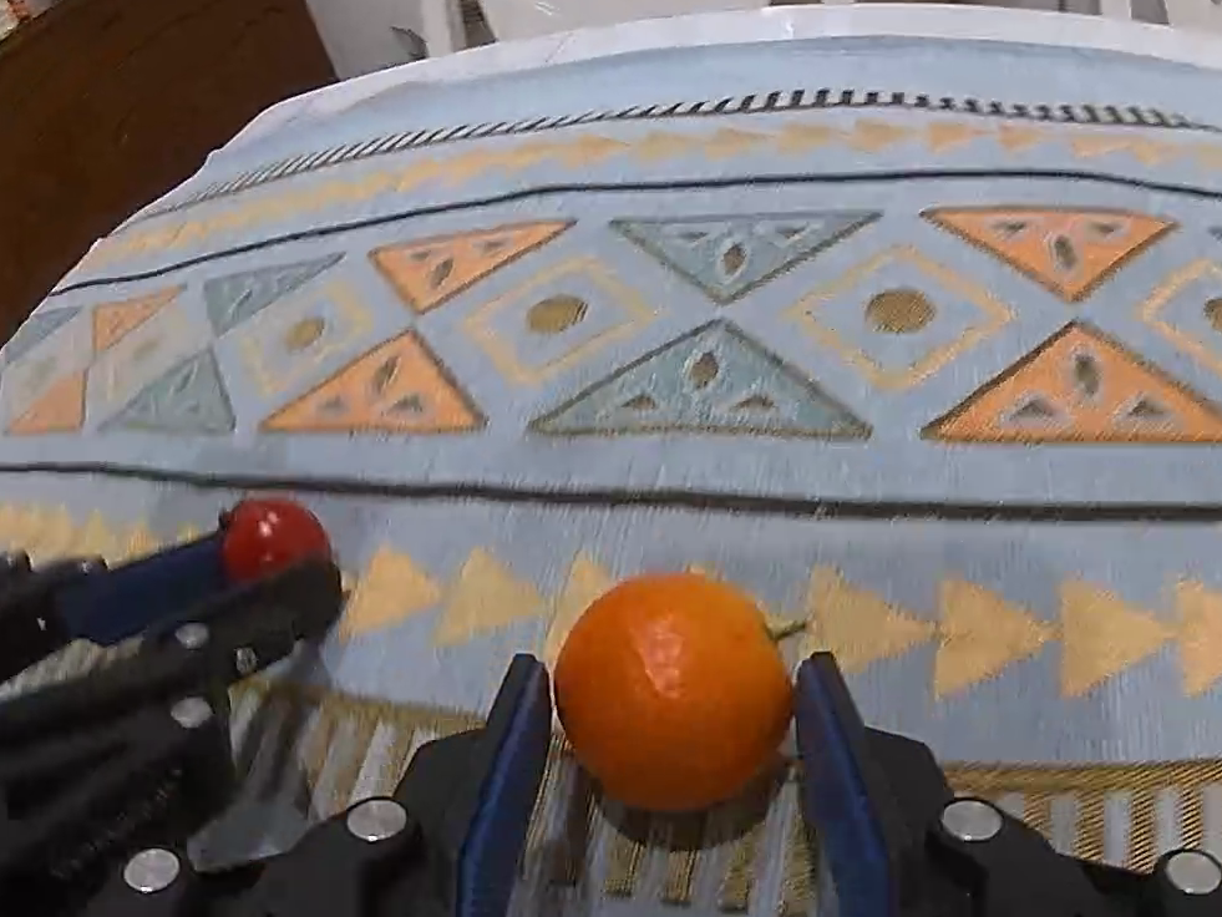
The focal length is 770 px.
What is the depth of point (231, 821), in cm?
14.4
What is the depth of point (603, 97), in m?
0.334
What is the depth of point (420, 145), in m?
0.321
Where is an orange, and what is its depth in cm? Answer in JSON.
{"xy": [668, 673], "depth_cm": 10.6}
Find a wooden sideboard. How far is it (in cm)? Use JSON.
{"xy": [107, 99], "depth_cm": 96.7}
